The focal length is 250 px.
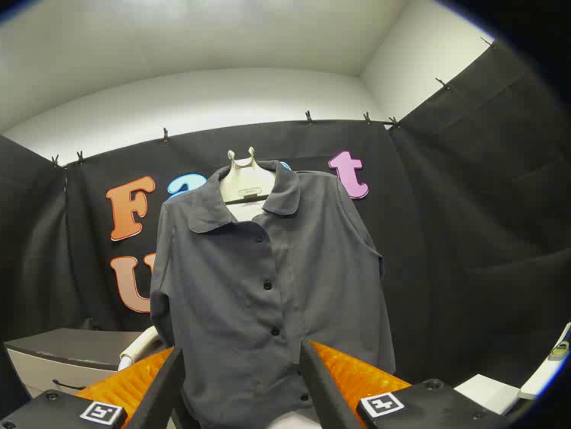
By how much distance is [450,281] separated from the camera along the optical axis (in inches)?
38.91

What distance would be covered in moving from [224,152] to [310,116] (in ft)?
1.980

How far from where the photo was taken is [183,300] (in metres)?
0.406

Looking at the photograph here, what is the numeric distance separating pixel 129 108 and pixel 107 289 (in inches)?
67.74

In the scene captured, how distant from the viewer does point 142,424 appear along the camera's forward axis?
4.3 cm

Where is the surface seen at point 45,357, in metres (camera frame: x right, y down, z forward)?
(-0.557, 0.376, 0.274)

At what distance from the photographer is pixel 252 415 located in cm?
31.4

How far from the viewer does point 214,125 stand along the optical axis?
1.380 m

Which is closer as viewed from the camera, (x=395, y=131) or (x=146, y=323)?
(x=146, y=323)

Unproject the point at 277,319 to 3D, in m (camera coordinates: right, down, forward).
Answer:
(-0.009, 0.211, 0.406)

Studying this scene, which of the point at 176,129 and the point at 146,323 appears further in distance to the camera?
the point at 176,129

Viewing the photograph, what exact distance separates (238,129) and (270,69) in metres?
1.381

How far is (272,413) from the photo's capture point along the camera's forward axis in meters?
0.323

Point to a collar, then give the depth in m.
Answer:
(283, 196), 0.500 m

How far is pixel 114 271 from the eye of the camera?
1.032 metres

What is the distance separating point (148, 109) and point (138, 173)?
0.971 metres

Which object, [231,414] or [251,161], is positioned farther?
[251,161]

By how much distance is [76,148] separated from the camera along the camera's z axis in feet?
4.758
